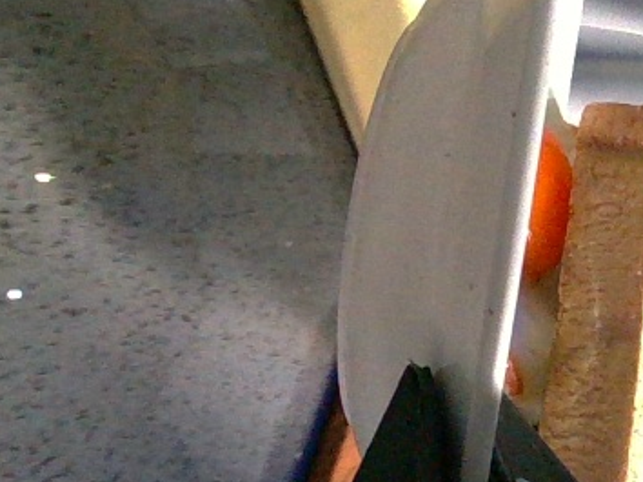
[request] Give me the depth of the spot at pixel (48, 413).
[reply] I'd say 19.1 cm.
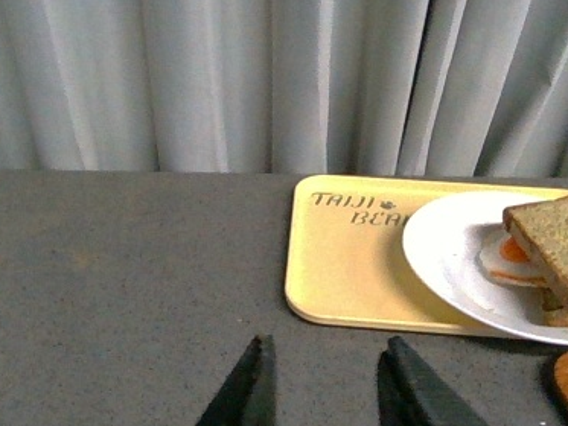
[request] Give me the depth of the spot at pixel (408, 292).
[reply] I'd say 50.5 cm.
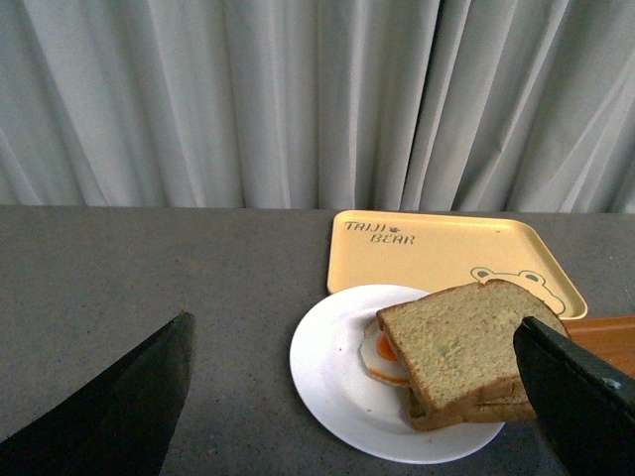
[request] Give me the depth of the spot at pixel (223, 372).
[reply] I'd say 38.7 cm.
